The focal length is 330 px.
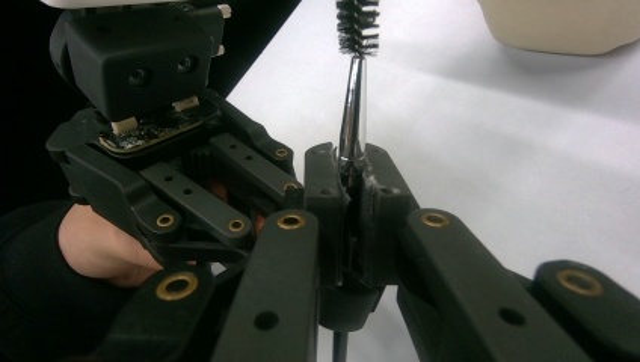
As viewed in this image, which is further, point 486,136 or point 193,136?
point 486,136

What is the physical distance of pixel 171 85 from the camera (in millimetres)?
133

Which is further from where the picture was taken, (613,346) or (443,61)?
(443,61)

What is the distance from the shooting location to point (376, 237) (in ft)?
0.268

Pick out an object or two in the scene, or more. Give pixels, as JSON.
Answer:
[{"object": "thin bottle brush", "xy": [350, 113]}]

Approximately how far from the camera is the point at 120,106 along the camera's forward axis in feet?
0.398

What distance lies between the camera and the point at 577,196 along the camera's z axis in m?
0.150

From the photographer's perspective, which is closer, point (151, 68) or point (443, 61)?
point (151, 68)

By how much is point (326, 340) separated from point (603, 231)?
5.89 inches

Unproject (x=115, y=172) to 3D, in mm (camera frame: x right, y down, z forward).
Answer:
(-70, -3, 111)

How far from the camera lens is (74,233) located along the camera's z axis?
0.542ft

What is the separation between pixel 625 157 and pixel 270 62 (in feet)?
1.284

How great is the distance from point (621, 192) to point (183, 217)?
0.585 feet

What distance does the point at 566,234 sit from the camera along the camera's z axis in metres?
0.146

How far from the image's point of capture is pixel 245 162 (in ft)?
0.432

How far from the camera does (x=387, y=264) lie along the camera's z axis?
8.3cm

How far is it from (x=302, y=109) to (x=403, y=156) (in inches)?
5.77

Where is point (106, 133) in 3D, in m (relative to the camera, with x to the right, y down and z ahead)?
(-0.082, -0.018, 0.125)
